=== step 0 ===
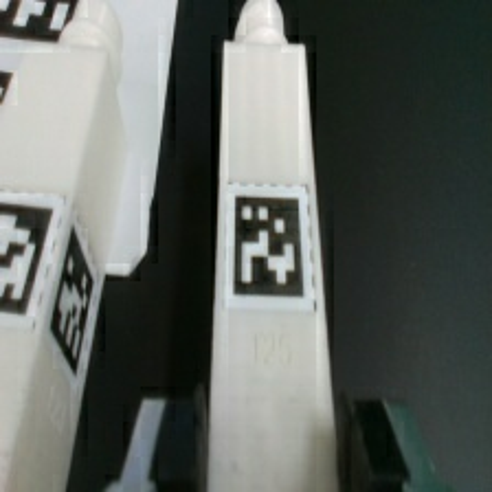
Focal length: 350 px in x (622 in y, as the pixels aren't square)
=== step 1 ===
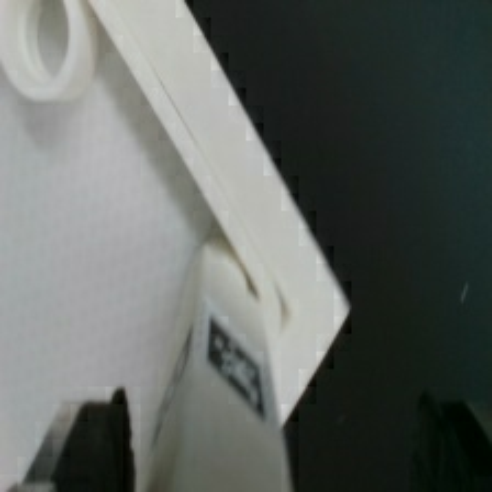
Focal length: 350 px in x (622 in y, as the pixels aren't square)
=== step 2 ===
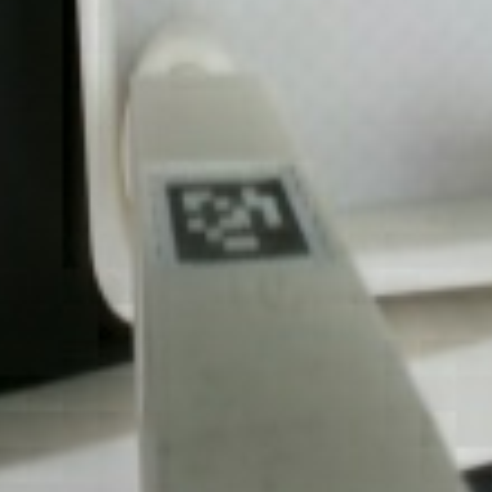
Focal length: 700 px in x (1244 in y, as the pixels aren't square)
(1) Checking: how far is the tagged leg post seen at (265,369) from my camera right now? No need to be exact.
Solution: 8 centimeters
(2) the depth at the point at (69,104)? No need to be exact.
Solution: 20 centimeters
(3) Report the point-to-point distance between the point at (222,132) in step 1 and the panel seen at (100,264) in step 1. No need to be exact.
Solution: 8 centimeters
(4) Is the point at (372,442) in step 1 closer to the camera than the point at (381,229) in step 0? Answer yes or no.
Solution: No
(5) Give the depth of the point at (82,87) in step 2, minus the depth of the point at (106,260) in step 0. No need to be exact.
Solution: 7 centimeters
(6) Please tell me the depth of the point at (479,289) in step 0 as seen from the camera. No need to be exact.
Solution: 13 centimeters
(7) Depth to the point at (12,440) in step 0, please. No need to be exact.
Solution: 8 centimeters
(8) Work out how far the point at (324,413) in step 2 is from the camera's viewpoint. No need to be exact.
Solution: 8 centimeters
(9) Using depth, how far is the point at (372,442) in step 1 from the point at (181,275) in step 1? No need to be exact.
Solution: 13 centimeters
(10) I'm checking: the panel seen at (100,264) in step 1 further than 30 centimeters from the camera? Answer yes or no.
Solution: No
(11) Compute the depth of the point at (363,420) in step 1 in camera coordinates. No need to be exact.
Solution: 21 centimeters
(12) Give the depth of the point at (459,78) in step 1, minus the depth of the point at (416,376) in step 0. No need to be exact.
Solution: 7 centimeters
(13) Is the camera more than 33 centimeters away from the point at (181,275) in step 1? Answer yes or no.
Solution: No
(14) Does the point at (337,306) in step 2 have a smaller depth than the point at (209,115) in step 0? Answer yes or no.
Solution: Yes
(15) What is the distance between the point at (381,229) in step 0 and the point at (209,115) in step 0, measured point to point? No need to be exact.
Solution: 8 centimeters
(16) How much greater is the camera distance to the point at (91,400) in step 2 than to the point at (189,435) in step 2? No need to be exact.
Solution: 13 centimeters
